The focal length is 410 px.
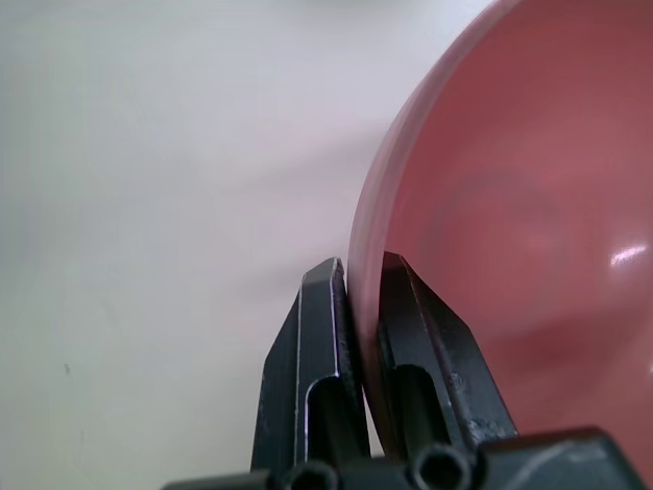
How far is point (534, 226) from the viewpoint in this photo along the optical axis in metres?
0.130

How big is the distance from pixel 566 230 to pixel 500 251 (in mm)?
26

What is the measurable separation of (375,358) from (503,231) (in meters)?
0.077

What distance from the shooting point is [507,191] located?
0.124 metres

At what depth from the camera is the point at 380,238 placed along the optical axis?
71 millimetres

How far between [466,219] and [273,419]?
3.31 inches

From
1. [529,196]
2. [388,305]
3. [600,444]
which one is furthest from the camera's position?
[529,196]

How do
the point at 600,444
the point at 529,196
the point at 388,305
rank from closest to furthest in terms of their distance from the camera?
the point at 600,444
the point at 388,305
the point at 529,196

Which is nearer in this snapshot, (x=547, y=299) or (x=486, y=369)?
(x=486, y=369)

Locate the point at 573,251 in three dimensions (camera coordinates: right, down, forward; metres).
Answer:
(0.081, 0.002, 0.136)

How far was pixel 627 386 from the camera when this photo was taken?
14.0 cm

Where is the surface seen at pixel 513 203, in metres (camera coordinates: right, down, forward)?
(0.057, -0.013, 0.125)

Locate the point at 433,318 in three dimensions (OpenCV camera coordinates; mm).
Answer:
(18, 12, 69)

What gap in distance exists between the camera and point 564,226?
133 mm

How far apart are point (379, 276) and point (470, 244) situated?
2.49 inches

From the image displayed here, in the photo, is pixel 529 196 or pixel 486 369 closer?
pixel 486 369

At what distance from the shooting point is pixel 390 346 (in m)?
0.065

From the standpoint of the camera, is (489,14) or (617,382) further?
(617,382)

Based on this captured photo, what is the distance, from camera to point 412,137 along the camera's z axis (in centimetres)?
6.7

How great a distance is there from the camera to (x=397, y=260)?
0.259 feet

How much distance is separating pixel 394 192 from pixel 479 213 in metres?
0.062

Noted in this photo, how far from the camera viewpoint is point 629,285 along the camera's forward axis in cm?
14.1
